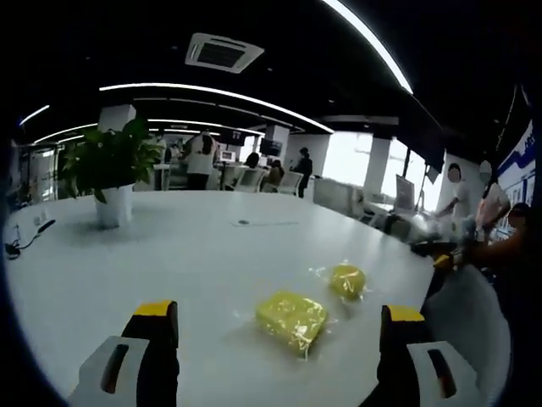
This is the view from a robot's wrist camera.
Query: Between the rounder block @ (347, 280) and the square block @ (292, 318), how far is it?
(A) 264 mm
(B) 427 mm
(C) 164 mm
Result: C
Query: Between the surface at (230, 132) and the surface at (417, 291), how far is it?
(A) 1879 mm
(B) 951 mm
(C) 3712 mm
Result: C
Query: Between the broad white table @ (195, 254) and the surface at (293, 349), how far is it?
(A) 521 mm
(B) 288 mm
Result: B
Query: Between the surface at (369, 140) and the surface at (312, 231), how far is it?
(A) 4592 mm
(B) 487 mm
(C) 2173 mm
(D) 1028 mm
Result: A
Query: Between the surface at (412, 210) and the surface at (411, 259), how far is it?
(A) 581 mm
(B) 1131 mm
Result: A
